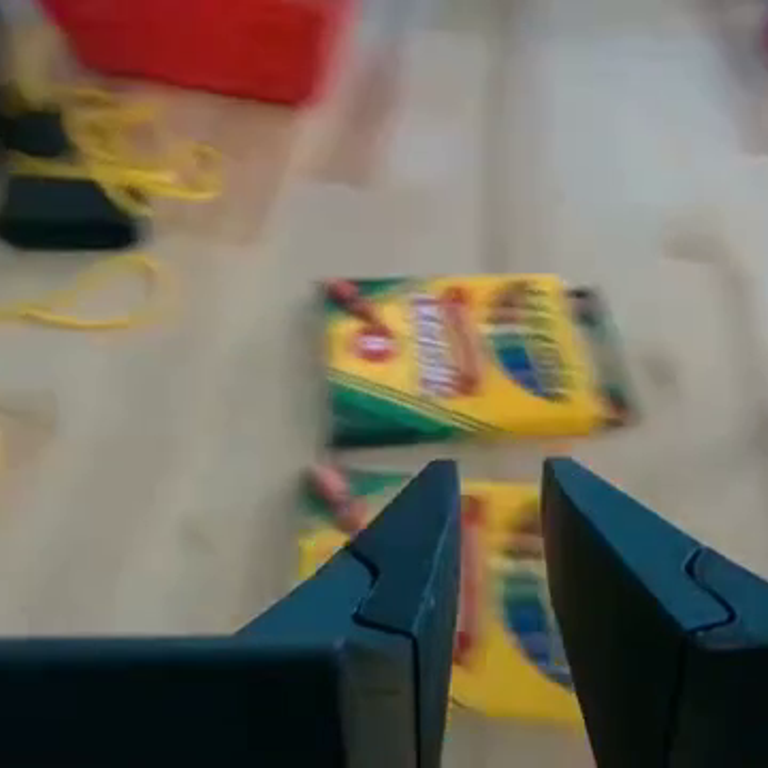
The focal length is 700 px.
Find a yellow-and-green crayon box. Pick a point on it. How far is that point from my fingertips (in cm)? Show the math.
Where the fingertips would meet: at (516, 499), depth ≈ 10.9 cm
Yellow-and-green crayon box: at (483, 359), depth ≈ 25.9 cm
Ahead = object depth − fingertip depth = 25.9 − 10.9 = 15.0 cm
Right of the fingertips ≈ 0.2 cm
Down from the fingertips ≈ -2.7 cm
Distance = √(ahead² + right² + down²) = √(15.0² + 0.2² + (-2.7)²) = 15.2 cm
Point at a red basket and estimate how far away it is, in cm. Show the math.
Location: (246, 50)
Edges: (75, 52), (333, 52)
Size in pixels = 333 − 75 = 258 px
Physical size ≈ 12.7 cm
Distance from the camera = focal length × physical size ÷ size in pixels = 700 × 12.7 ÷ 258 = 34.5 cm
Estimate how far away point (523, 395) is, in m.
0.252
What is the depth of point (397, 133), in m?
0.351
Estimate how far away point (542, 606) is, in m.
0.205
